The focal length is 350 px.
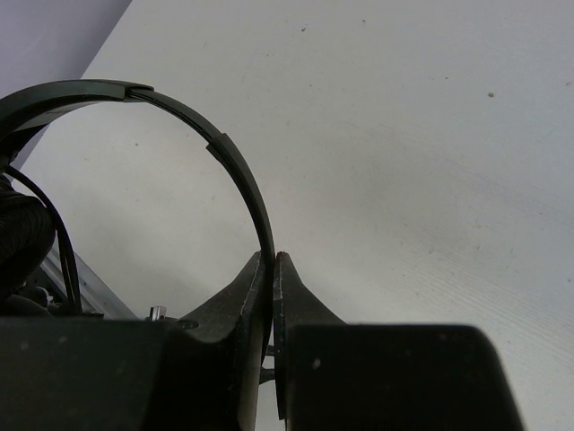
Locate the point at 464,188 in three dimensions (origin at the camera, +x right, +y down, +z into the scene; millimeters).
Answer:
(197, -36, 388)

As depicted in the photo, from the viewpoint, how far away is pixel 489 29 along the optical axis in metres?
0.425

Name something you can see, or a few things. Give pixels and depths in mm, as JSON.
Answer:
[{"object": "headphones", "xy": [239, 171], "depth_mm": 122}]

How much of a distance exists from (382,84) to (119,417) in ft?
1.612

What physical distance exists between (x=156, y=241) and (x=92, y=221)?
148 millimetres

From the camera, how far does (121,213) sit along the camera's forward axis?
0.570 meters

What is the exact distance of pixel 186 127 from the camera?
566 millimetres

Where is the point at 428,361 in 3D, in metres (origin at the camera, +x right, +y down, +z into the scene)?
(0.013, 0.013, 0.032)

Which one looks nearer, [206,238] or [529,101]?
[529,101]

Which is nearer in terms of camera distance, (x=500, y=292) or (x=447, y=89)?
(x=500, y=292)

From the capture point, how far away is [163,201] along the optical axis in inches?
21.37

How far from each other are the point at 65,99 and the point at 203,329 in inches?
4.09

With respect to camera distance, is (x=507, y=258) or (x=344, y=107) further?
(x=344, y=107)

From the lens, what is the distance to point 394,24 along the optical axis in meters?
0.476

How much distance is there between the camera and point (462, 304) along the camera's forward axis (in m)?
0.359

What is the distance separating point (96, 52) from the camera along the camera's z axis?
739 mm

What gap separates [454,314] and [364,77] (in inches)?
12.51

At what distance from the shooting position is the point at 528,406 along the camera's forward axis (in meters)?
0.318
